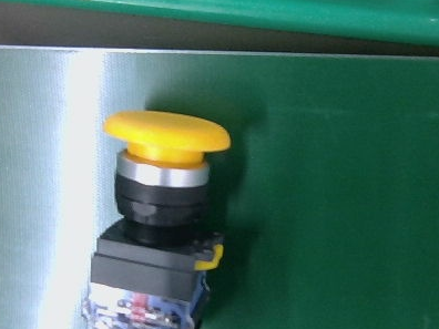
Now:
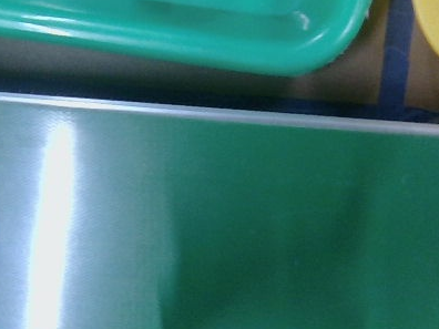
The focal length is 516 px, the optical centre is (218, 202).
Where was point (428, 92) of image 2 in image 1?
out of view
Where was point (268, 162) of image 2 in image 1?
out of view
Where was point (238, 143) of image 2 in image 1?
out of view
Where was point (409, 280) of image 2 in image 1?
out of view
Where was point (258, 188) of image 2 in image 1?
out of view
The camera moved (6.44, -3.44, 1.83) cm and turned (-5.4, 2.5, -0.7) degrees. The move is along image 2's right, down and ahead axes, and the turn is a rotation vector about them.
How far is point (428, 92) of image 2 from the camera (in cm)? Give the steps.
Match in image 1: out of view, so can't triangulate
Depth by eye: about 20.1 cm
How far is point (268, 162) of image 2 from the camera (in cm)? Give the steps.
Match in image 1: out of view, so can't triangulate
Depth by eye: about 14.7 cm
